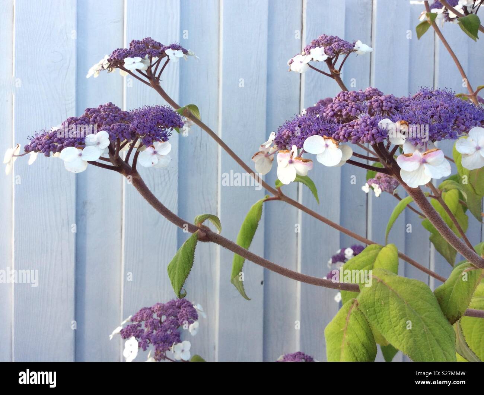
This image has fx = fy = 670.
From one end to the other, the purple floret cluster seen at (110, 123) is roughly 119 mm.
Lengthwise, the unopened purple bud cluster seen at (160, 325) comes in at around 82 mm.
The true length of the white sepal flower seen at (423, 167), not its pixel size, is 33 mm.
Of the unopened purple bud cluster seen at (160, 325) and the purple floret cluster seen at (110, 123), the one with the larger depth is the unopened purple bud cluster.
